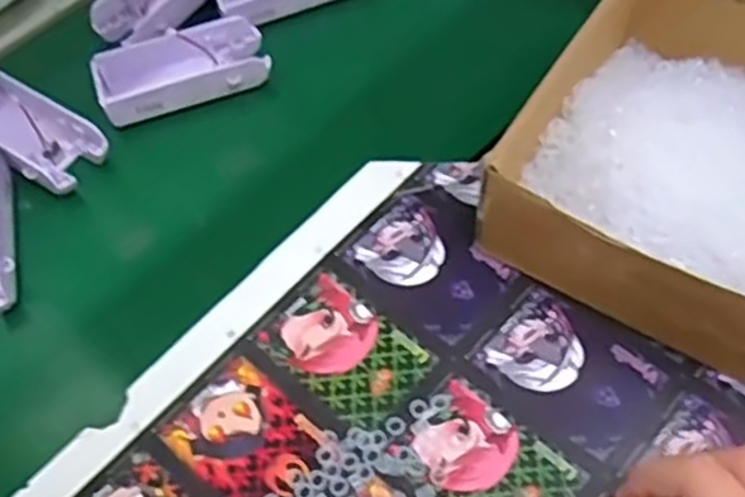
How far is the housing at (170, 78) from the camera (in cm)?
52.9
